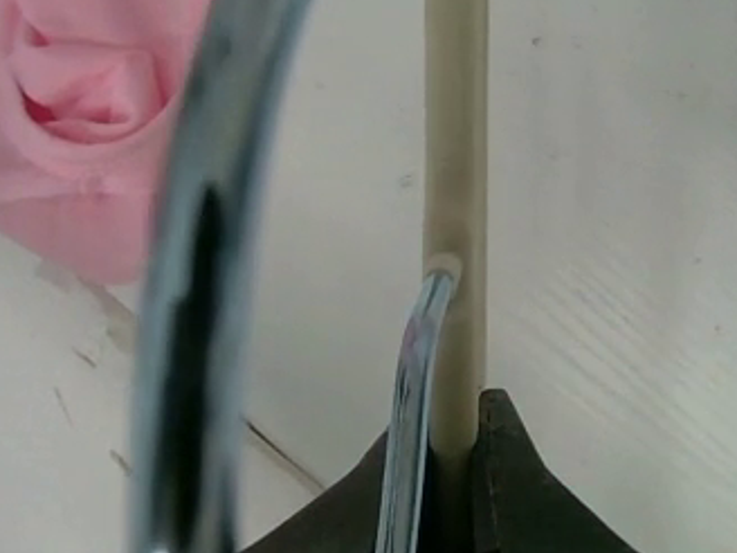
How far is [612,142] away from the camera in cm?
25.2

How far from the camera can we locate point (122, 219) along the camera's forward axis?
1.053ft

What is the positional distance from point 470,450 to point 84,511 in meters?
0.312

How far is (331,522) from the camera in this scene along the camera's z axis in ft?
0.302

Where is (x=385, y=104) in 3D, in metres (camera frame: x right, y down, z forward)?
(0.006, -0.054, 0.284)

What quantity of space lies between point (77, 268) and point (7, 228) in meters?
0.030

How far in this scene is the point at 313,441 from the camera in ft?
1.074

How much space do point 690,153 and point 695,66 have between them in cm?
2.4

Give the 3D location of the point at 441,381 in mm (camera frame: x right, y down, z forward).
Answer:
(10, 15, 123)

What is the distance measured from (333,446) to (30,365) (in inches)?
5.52

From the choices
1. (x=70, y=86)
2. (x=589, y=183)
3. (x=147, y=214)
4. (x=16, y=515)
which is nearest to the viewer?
(x=589, y=183)

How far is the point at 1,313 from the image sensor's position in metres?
0.385

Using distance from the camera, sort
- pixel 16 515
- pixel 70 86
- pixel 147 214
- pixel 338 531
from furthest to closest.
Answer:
pixel 16 515 → pixel 147 214 → pixel 70 86 → pixel 338 531

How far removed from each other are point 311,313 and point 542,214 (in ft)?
0.304

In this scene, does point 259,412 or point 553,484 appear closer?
point 553,484

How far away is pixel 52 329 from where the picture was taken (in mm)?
373

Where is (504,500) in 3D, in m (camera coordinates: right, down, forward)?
(0.015, 0.024, 0.095)

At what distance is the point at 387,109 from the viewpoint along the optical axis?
284mm

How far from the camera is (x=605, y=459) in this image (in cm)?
27.4

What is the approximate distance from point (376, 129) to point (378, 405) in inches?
3.72

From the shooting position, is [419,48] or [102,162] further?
[102,162]

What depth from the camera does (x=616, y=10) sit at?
24.4 cm

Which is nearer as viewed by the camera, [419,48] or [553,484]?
[553,484]
